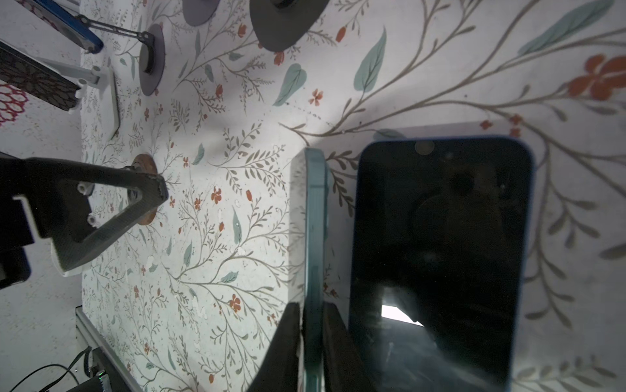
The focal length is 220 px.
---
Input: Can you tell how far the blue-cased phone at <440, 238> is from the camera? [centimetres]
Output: 10.2
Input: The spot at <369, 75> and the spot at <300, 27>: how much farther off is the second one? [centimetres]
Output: 2.8
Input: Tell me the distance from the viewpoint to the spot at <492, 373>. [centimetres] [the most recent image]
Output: 9.3
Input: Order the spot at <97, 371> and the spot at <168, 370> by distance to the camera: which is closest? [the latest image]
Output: spot at <168, 370>
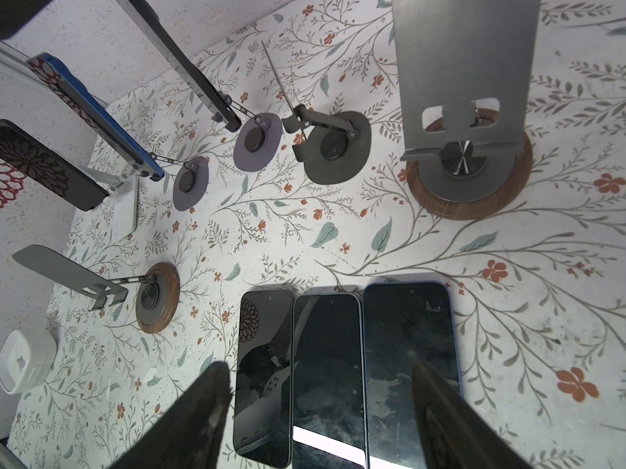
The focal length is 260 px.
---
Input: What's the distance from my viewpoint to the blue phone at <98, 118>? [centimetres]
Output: 29.5
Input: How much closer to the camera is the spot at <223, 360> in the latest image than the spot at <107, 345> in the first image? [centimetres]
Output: 11.4
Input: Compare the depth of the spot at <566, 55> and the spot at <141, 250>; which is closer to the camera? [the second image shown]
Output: spot at <566, 55>
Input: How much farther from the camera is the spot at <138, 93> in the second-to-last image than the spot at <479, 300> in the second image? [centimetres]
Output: 12.9
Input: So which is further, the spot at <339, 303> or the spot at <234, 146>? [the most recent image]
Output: spot at <234, 146>
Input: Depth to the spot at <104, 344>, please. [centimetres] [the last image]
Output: 44.0
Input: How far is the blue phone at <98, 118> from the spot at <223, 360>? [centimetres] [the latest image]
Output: 29.0
